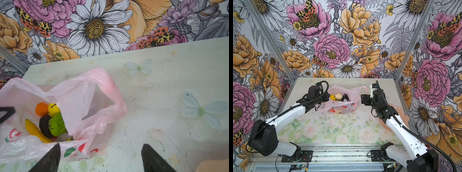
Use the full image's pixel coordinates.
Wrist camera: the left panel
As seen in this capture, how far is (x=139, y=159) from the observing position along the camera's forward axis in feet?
0.914

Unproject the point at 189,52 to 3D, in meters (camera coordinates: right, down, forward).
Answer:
(0.298, -0.126, 0.456)

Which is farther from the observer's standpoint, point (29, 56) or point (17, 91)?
point (29, 56)

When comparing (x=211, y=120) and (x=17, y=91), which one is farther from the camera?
(x=211, y=120)

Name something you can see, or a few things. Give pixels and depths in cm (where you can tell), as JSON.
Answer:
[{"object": "banana", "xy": [33, 129]}, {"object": "avocado", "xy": [57, 124], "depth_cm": 31.0}, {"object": "lemon", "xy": [53, 109], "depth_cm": 35.0}]

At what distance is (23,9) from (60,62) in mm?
274

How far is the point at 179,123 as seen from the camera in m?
0.315

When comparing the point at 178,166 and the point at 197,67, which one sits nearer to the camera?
the point at 178,166

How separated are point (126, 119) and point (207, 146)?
0.208m

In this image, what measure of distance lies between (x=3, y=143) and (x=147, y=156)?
0.296 metres

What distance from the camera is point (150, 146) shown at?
3.52 inches

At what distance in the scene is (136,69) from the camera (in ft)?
1.502

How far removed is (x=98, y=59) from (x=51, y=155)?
0.519 m

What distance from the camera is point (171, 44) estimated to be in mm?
524

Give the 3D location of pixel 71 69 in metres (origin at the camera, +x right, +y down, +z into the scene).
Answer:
(-0.250, -0.084, 0.552)

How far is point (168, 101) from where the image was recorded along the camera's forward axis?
356mm

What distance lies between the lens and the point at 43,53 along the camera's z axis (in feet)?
1.910

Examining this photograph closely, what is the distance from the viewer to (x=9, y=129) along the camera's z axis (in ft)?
0.663
